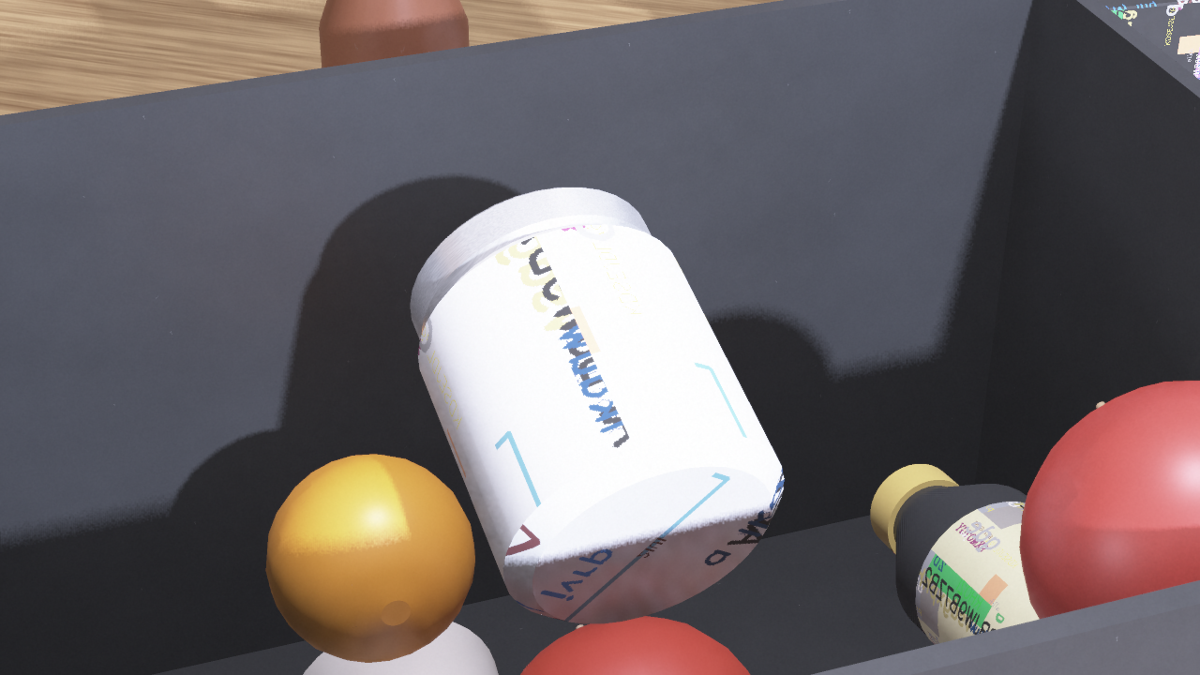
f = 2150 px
From the lens, pixel (1016, 181) is about 75 centimeters away.
The depth of the jar near (590, 408) is 55 centimeters.
Along the camera's viewing axis, pixel (607, 599) is 58 centimeters out.
As for pixel (706, 547) and pixel (32, 95), the farther away is pixel (32, 95).
